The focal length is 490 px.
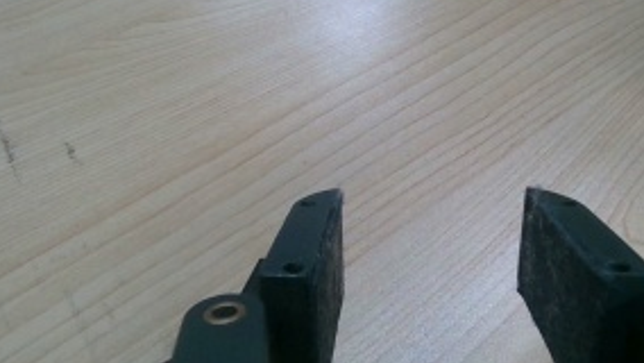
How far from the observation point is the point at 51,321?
169mm

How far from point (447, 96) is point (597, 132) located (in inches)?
2.58

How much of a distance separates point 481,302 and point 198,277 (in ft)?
0.316

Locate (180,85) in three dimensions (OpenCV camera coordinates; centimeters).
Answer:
(-6.4, -4.4, 23.6)

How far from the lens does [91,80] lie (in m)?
0.243

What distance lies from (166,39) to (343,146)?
0.378 feet

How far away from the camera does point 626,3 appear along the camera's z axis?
0.811 ft

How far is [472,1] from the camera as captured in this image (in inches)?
10.19

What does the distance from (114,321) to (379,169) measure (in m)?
0.107

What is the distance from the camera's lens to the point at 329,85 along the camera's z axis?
8.96 inches

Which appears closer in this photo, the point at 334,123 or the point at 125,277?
the point at 125,277

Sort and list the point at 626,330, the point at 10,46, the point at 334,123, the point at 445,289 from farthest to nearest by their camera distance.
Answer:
the point at 10,46 > the point at 334,123 > the point at 445,289 > the point at 626,330

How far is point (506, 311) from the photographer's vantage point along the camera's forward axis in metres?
0.153

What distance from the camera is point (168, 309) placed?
0.549 ft

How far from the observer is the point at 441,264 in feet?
0.547

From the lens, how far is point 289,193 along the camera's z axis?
7.56 inches

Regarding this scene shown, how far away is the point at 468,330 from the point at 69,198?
156 mm

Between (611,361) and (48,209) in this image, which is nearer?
(611,361)

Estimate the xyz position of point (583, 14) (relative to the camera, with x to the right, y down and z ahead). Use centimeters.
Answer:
(13.7, -8.7, 24.5)

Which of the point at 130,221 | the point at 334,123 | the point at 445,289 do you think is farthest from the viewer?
the point at 334,123

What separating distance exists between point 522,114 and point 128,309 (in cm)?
17.0

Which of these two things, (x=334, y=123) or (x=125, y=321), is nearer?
(x=125, y=321)

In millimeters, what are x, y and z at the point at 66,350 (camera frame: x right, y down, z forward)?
(-79, 53, 162)
